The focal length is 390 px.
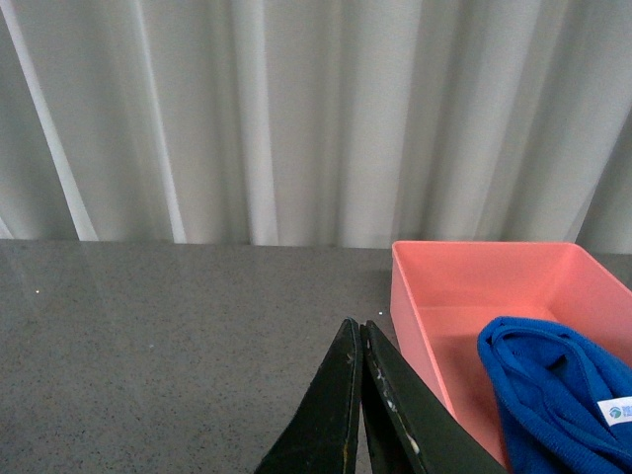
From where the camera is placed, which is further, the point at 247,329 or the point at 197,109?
the point at 197,109

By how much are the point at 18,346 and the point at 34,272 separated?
167 mm

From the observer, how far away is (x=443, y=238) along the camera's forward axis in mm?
675

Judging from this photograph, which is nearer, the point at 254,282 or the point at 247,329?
the point at 247,329

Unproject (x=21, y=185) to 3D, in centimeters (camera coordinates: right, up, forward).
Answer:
(-48.8, 9.4, 64.4)

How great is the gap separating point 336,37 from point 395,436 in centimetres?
56.3

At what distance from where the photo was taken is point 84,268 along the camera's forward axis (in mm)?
607

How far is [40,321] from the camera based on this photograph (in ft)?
1.666

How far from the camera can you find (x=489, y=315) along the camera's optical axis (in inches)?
20.64

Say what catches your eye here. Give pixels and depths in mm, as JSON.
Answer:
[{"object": "desktop", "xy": [169, 345], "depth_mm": 474}, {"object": "bright blue towel", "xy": [553, 394], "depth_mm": 347}, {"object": "salmon-pink bin", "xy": [465, 295], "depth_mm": 533}]

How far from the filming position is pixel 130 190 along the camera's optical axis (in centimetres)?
66.7

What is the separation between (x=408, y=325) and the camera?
1.342 ft

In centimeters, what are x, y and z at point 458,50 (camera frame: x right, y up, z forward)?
(19.7, 26.4, 54.0)

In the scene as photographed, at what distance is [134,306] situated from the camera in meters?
0.533

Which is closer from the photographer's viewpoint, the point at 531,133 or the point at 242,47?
the point at 242,47

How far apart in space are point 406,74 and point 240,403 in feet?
1.478

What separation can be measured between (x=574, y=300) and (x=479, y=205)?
0.641 ft

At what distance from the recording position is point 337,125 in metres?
0.604
